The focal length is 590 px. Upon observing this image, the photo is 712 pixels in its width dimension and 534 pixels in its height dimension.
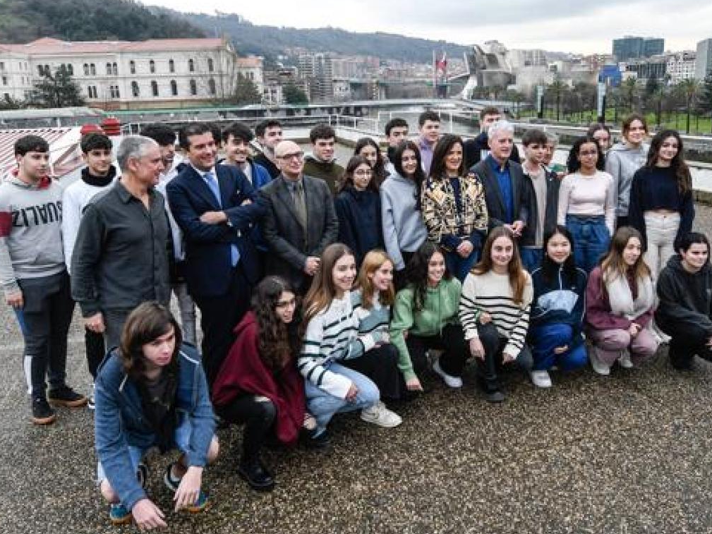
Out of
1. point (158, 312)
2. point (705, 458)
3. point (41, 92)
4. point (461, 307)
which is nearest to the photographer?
point (158, 312)

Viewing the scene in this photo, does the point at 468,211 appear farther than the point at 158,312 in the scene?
Yes

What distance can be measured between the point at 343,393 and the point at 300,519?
63 centimetres

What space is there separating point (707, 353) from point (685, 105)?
65825 millimetres

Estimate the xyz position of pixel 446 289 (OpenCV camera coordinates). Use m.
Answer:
(0.55, 0.14, 3.58)

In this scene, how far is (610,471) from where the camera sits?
2.72 m

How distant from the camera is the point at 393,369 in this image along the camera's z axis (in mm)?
3225

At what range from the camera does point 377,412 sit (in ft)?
10.6

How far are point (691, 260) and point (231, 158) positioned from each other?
123 inches

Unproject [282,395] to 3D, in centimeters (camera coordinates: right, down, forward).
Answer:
(-36, 63, 289)

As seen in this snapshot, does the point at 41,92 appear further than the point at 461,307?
Yes

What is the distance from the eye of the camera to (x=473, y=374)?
3.82 metres

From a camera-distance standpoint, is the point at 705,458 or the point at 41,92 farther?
the point at 41,92

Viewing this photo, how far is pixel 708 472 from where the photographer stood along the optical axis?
2.67m

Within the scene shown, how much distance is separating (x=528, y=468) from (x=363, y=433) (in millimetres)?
883

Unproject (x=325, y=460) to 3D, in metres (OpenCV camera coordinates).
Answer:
(-0.15, 0.96, 2.94)

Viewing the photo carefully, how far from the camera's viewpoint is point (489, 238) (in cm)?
347

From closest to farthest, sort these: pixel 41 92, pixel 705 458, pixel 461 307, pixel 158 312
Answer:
pixel 158 312, pixel 705 458, pixel 461 307, pixel 41 92

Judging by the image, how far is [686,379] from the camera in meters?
3.56

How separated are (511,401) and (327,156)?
79.8 inches

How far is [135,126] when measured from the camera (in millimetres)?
27676

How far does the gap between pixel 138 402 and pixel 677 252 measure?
332cm

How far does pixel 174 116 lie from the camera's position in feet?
143
